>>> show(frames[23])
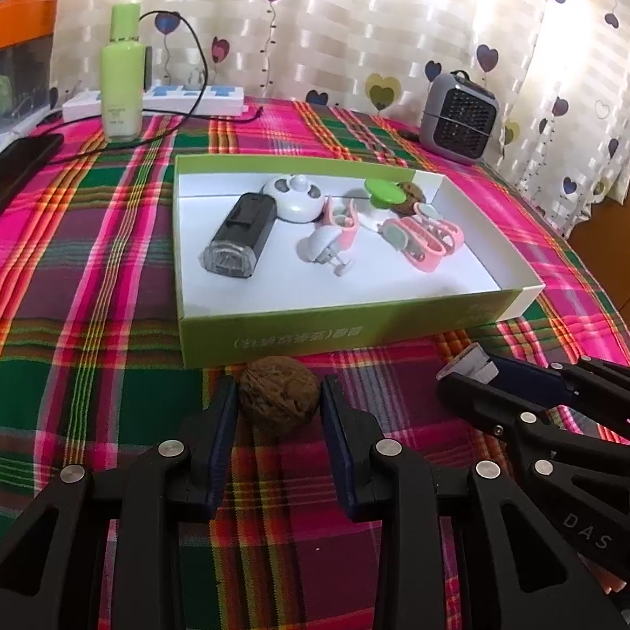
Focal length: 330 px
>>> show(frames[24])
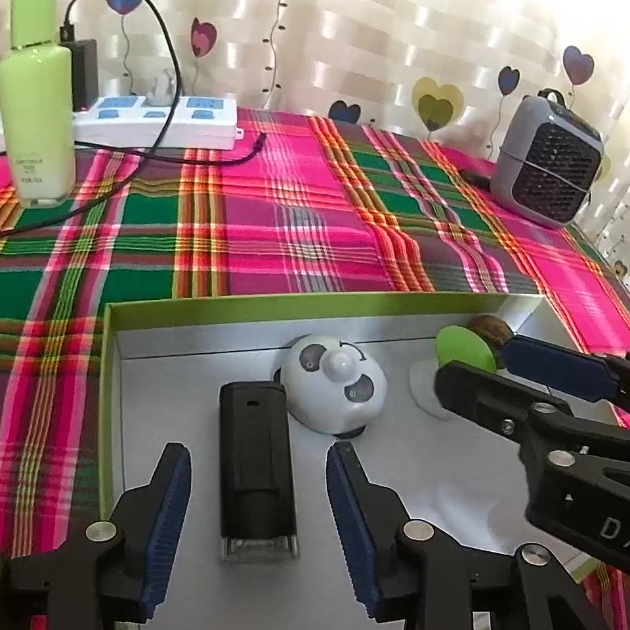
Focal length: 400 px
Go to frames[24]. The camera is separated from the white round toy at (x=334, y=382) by 158 millimetres.
